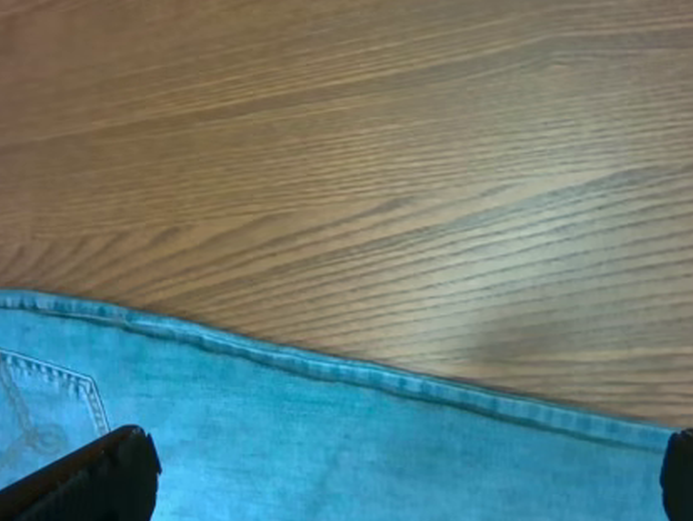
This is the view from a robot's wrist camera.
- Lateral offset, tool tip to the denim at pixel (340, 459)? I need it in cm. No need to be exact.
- For the denim at pixel (340, 459): 5 cm to the left.
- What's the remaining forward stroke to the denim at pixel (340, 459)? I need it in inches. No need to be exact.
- The denim at pixel (340, 459): 9 in.
